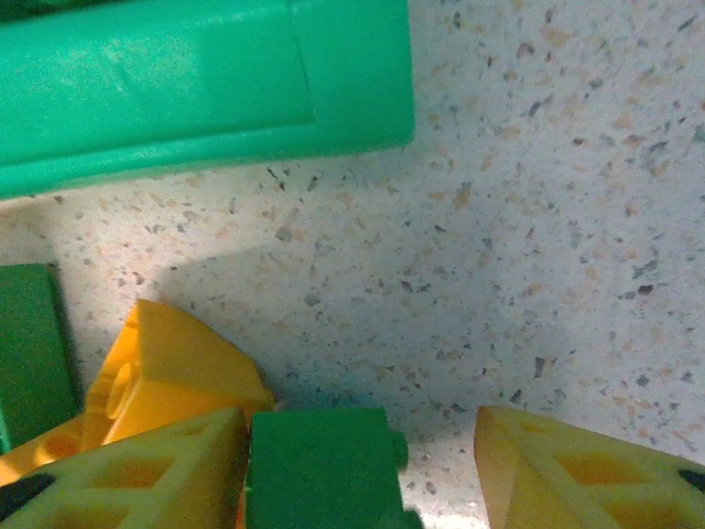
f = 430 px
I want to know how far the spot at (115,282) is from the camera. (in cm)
11.7 cm
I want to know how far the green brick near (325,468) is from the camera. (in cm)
8.0 cm
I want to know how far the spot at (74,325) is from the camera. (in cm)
12.1 cm
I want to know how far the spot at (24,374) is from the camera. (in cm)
10.6 cm
